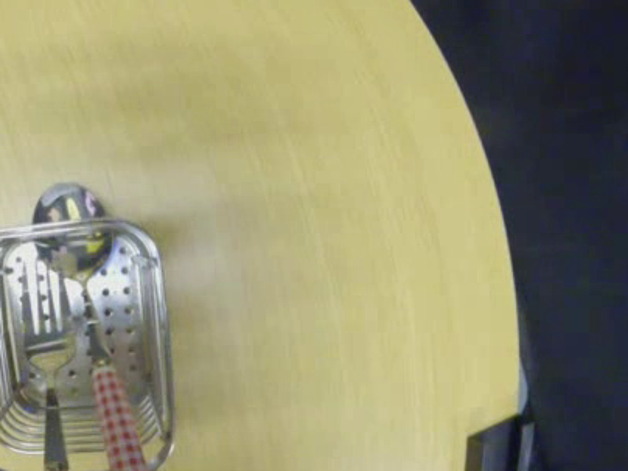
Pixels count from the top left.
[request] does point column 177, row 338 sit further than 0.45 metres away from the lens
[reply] no
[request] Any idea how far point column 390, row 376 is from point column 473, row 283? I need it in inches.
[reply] 3.8 inches
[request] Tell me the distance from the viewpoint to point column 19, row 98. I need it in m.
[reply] 0.230 metres
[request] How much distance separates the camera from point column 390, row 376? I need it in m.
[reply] 0.304 metres
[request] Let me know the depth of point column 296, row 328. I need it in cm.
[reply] 28.0 centimetres
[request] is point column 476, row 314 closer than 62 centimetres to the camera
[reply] yes
